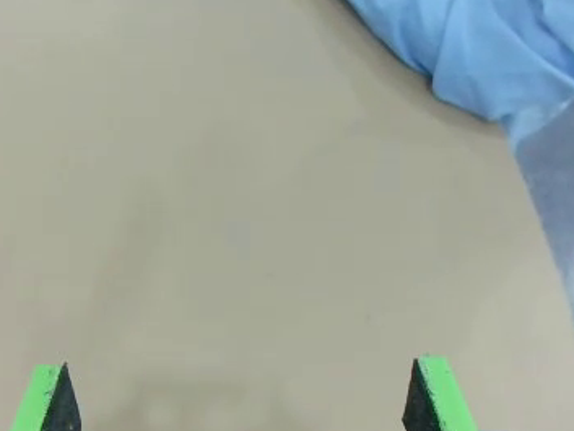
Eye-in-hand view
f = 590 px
Input: Can you tell how far the spot at pixel x=313, y=360 is from the camera (cm)?
Output: 46.6
Input: Find the depth of the spot at pixel x=404, y=384. Report lengths in cm.
Output: 47.5
Input: At what distance from the camera does the spot at pixel x=573, y=330 appear (cm)?
Output: 52.4
Input: Estimate the camera's range to the spot at pixel x=228, y=182. Report lengths in cm.
Output: 49.9
Input: Guess how far the spot at pixel x=163, y=145 is from the lens. Report lengths in cm.
Output: 49.8
